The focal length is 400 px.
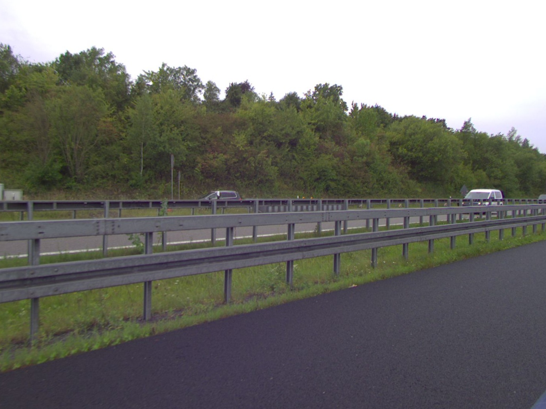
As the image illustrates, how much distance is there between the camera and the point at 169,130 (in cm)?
3701

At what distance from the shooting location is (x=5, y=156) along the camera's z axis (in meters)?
34.4

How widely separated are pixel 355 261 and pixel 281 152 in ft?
123

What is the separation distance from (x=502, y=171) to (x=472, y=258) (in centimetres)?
7772

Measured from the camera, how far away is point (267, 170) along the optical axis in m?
42.1

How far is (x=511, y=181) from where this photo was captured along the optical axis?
260 ft

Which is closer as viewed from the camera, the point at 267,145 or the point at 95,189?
the point at 95,189

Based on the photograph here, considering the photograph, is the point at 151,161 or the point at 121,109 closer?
the point at 151,161

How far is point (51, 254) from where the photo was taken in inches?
303

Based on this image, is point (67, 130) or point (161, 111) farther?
point (161, 111)

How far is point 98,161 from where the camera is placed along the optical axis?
122 ft

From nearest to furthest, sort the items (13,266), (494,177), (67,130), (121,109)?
(13,266) → (67,130) → (121,109) → (494,177)

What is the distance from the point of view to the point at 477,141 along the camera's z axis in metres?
82.9

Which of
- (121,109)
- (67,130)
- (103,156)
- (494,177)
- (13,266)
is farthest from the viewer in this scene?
(494,177)

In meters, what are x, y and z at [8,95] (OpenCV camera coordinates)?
(-26.24, -10.42, 37.16)

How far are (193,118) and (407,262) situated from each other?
125 ft

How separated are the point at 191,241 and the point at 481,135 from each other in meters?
85.3

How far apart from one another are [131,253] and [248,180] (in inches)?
1362

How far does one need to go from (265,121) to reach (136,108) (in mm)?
16933

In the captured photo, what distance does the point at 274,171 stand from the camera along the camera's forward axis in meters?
43.7

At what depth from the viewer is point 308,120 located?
169 ft

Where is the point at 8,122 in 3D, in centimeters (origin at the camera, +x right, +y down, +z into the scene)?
(-2523, -748, 3586)

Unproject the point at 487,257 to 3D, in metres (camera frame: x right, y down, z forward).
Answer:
(5.05, 1.20, 9.90)
